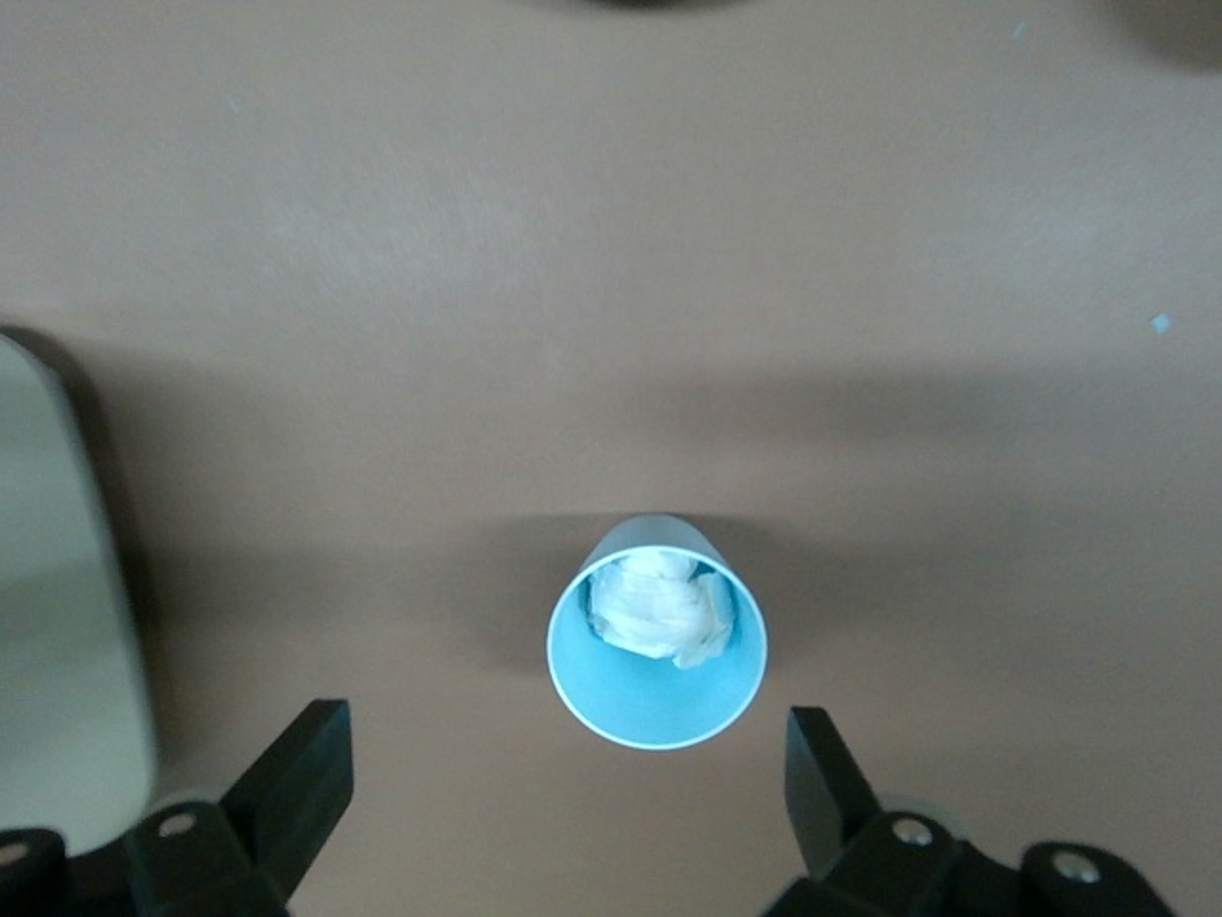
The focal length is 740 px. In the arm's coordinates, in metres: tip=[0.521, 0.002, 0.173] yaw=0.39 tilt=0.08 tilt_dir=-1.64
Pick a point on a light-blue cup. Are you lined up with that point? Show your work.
Light-blue cup: at (642, 702)
Where the gripper would land: (601, 576)
Error right in the picture ≈ 0.015 m
Error up in the picture ≈ -0.050 m
Picture right, in the arm's axes = (cos(yaw), sin(yaw)) = (cos(0.39), sin(0.39)) = (0.925, 0.380)
Picture up, in the arm's axes = (-sin(yaw), cos(yaw)) = (-0.380, 0.925)
Move = error right * picture right + error up * picture up = 0.015 * (0.925, 0.380) + (-0.050) * (-0.380, 0.925) = (0.033, -0.041) m
New position = tip + move = (0.521, 0.002) + (0.033, -0.041) = (0.554, -0.039) m
Distance to move = sqrt(0.033^2 + (-0.041)^2) = 0.053 m
Lined up (within 0.02 m)? 0.053 >= 0.02, so no
